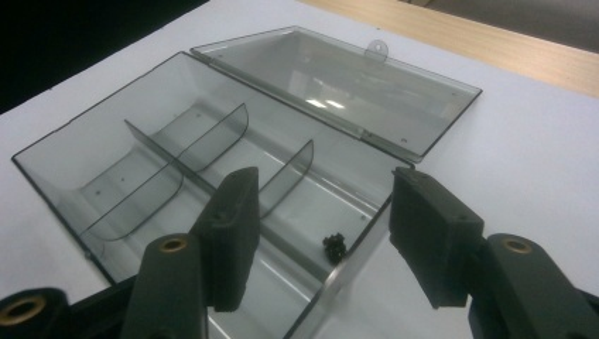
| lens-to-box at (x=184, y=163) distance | 19 cm. |
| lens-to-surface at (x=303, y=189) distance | 19 cm. |
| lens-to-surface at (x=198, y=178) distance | 18 cm. |
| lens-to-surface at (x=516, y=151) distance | 20 cm. |
